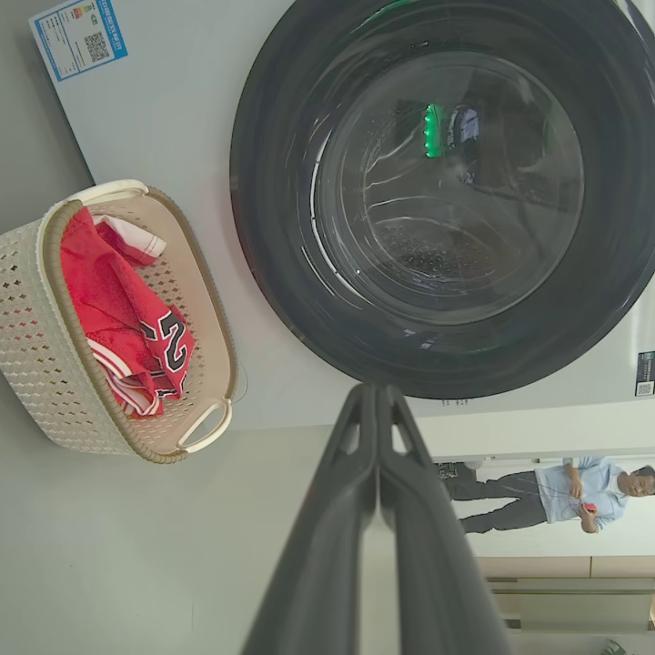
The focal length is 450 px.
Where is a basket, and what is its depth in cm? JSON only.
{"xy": [14, 280], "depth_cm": 39.3}
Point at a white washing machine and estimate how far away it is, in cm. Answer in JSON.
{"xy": [474, 178], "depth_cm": 56.1}
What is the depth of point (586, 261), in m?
0.535
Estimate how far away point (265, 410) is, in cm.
70.5
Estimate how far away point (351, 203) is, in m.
0.575
